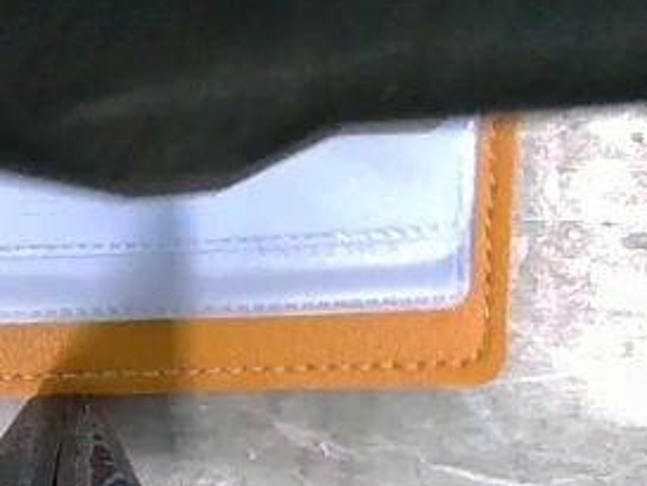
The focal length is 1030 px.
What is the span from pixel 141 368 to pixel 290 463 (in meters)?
0.027

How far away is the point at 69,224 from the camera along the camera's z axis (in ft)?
0.430

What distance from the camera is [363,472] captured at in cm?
15.2

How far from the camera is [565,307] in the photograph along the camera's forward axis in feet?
0.481

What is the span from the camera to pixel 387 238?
0.453 feet

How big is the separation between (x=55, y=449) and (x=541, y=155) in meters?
0.072

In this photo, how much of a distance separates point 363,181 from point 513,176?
20 mm

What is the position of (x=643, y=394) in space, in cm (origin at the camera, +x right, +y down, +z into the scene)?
(4.3, 2.1, 15.1)

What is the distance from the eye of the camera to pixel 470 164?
138mm

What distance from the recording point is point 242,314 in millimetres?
139

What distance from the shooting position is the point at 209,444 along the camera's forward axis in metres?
0.150

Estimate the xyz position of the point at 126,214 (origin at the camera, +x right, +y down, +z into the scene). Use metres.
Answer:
(-0.026, -0.004, 0.132)

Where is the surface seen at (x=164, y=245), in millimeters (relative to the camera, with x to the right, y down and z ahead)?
(-21, 0, 134)

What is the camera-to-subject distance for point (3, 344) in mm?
138

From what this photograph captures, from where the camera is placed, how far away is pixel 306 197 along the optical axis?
0.440ft
